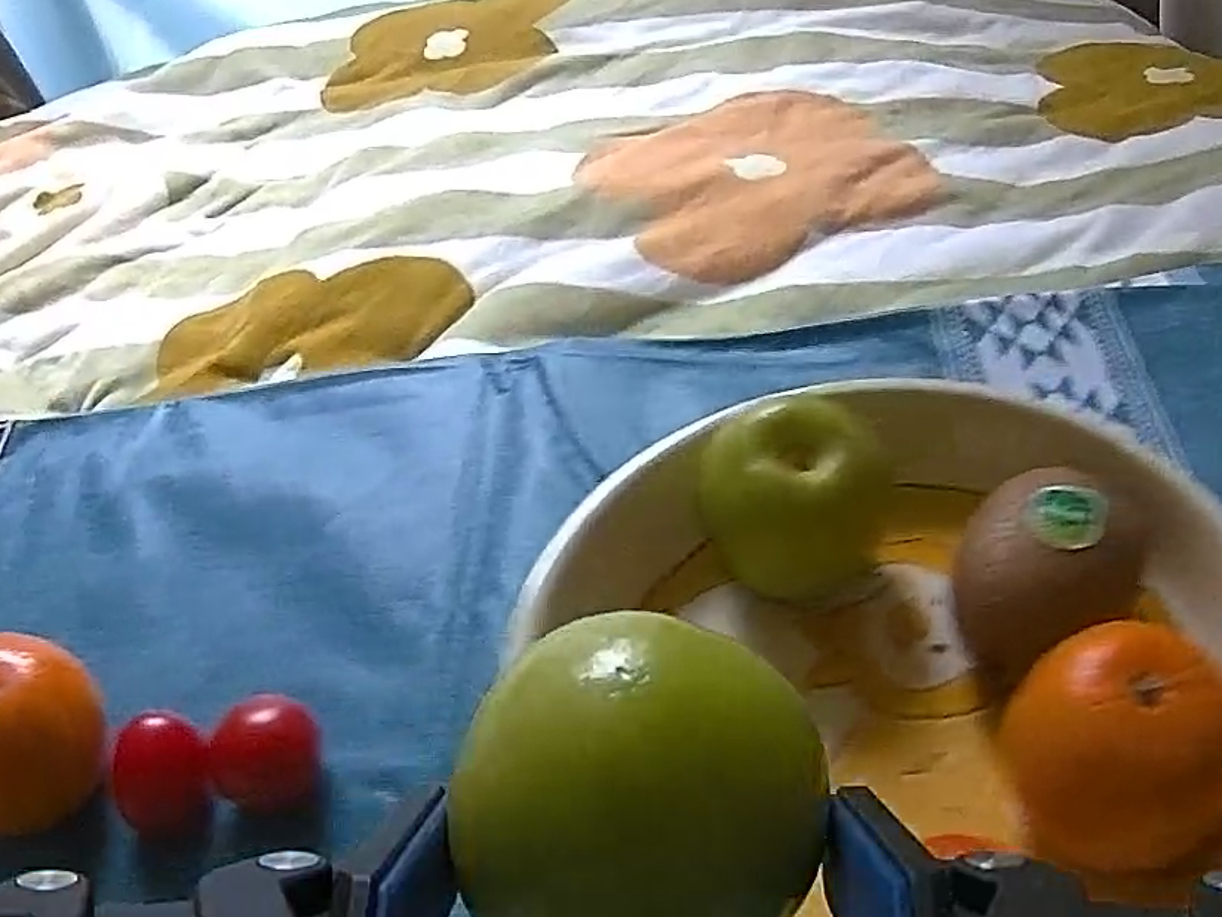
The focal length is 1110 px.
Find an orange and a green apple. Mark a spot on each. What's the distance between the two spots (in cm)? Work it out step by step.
Orange: at (3, 715), depth ≈ 27.0 cm
Green apple: at (636, 784), depth ≈ 12.0 cm
Difference in the image plane ≈ 17.6 cm
Depth difference = 27.0 − 12.0 = 15.0 cm
Straight-line distance = √(difference in the image plane² + depth difference²) = √(17.6² + 15.0²) = 23.1 cm
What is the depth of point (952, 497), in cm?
33.1
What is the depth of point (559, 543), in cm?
30.0
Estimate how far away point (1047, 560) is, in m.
0.267
